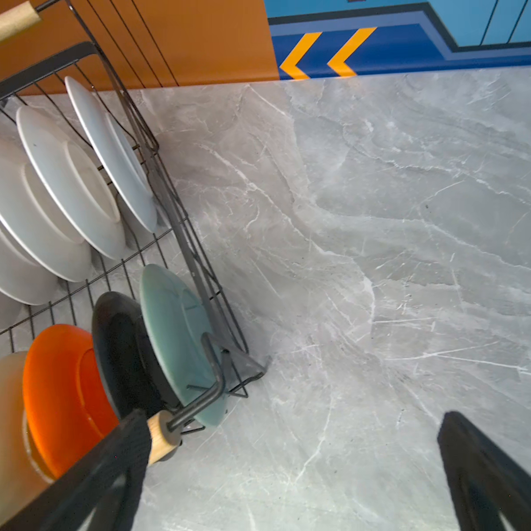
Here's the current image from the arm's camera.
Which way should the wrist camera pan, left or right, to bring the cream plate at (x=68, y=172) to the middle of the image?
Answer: left
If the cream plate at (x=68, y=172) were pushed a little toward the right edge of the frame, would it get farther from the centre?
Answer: no
